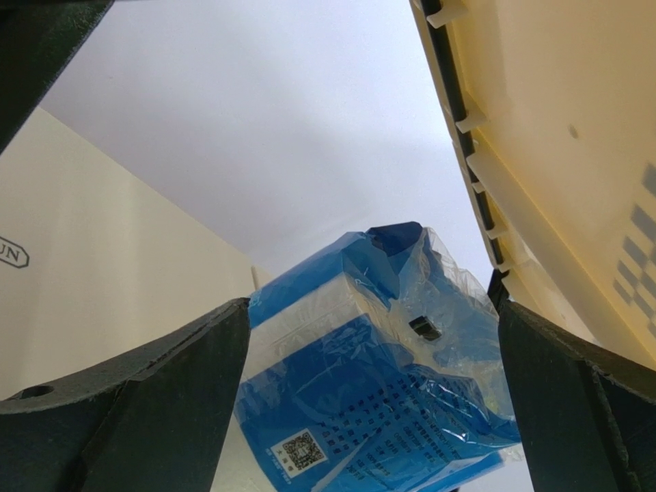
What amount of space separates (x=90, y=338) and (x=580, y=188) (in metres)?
0.221

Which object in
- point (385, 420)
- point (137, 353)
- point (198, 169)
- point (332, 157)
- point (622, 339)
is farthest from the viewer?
point (332, 157)

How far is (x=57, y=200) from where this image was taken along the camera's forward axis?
206 millimetres

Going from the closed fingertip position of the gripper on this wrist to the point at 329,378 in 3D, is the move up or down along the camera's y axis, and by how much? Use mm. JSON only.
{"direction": "down", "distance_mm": 27}

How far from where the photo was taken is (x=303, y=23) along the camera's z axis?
0.411 m

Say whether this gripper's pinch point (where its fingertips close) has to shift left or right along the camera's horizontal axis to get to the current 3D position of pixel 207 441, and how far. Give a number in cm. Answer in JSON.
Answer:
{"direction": "left", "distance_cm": 4.4}

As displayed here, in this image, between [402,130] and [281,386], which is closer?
[281,386]

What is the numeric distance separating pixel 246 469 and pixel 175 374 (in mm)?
91

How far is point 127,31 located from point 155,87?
0.051 m

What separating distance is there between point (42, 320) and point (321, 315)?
99mm

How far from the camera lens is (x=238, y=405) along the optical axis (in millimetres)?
166

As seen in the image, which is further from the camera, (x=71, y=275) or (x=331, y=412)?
(x=71, y=275)

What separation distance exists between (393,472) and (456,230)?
2.062 feet

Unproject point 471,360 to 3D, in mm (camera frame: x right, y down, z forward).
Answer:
(69, 55, 205)

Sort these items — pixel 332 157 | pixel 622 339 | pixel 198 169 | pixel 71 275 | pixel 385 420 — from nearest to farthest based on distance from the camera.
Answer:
pixel 385 420 < pixel 71 275 < pixel 622 339 < pixel 198 169 < pixel 332 157

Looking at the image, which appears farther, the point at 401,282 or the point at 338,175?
the point at 338,175

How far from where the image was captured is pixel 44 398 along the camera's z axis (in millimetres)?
67

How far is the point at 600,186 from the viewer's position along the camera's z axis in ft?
0.573

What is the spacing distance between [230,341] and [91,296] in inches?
3.85

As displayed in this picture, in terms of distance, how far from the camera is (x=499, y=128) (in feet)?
0.902

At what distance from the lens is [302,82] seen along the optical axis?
456 mm

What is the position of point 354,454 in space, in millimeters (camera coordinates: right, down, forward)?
(10, 74, 156)

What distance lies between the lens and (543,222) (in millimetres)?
281

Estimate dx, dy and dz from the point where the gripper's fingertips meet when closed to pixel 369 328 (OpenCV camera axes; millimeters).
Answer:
(0, 9, 12)

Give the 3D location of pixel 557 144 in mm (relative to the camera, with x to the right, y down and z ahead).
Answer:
(108, -48, 199)

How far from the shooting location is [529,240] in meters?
0.288

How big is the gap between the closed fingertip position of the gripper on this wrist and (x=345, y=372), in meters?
0.028
